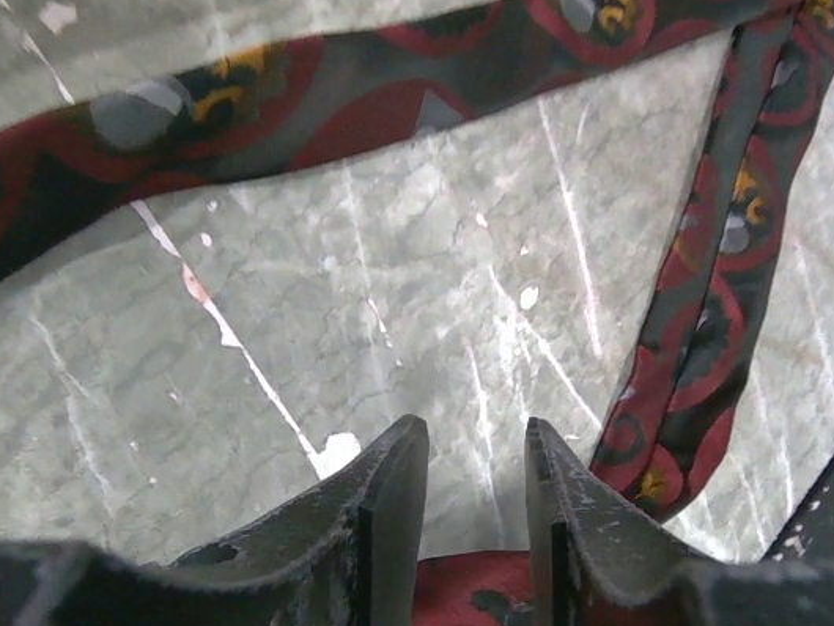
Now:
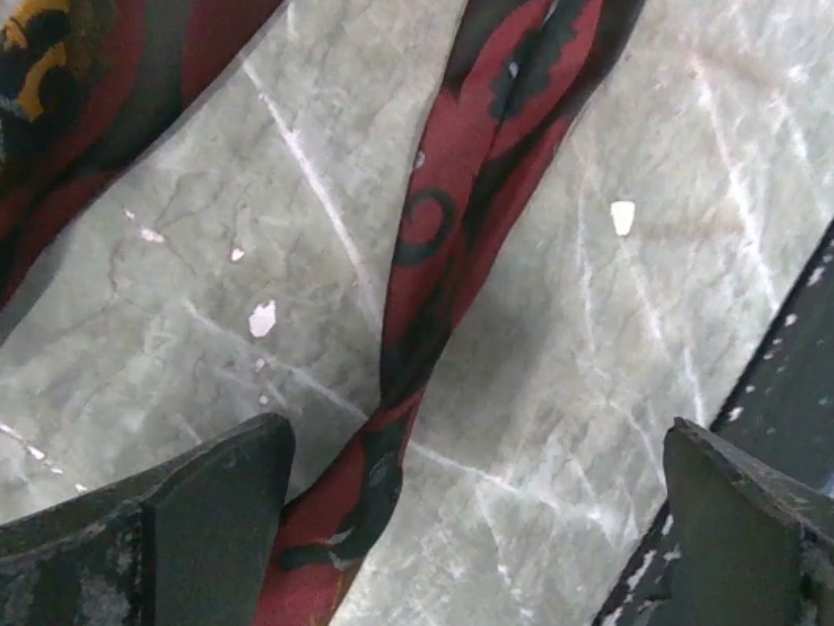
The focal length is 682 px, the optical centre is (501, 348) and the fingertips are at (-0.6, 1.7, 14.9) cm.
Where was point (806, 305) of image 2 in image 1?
out of view
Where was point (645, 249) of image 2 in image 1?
[760, 351]
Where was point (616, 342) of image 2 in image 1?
[737, 409]
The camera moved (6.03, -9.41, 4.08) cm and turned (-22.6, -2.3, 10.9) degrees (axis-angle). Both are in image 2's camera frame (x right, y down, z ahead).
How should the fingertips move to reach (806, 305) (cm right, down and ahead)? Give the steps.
Same point in image 1: out of view, so can't triangulate
Estimated depth ≈ 24.3 cm
Right of the camera = (x - centre x) * depth / focal length = (806 - 501) * 24.3 / 682 = 10.9 cm
Down from the camera = (y - centre y) * depth / focal length = (305 - 348) * 24.3 / 682 = -1.5 cm
From the fingertips = (right, down, depth) - fingertips = (10.9, -1.5, 24.3) - (-0.6, 1.7, 14.9) = (11.5, -3.2, 9.4) cm
Between the fingers? no
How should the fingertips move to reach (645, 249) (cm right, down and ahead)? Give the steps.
Same point in image 1: (760, 351)
Lens distortion: small
With the camera's turn undone = (760, 351) rotated by (22.6, 2.3, -10.9) degrees = (787, 6)
Shift in y = 6 - 249 = -243 px
Pixels from centre = 6 - 348 = -342 px
Depth = (focal length * move down - pixels from centre * move ahead) / shift = (682 * (-9.41) - (-342) * 4.08) / (-243) = (-6417.62 - (-1395.36)) / (-243) = -5022.26 / (-243) = 20.7 cm
Right of the camera = (x - centre x) * depth / focal length = (645 - 501) * 20.7 / 682 = 4.4 cm
Down from the camera = (y - centre y) * depth / focal length = (249 - 348) * 20.7 / 682 = -3.0 cm
From the fingertips = (right, down, depth) - fingertips = (4.4, -3.0, 20.7) - (-0.6, 1.7, 14.9) = (5.0, -4.7, 5.8) cm
Between the fingers? no
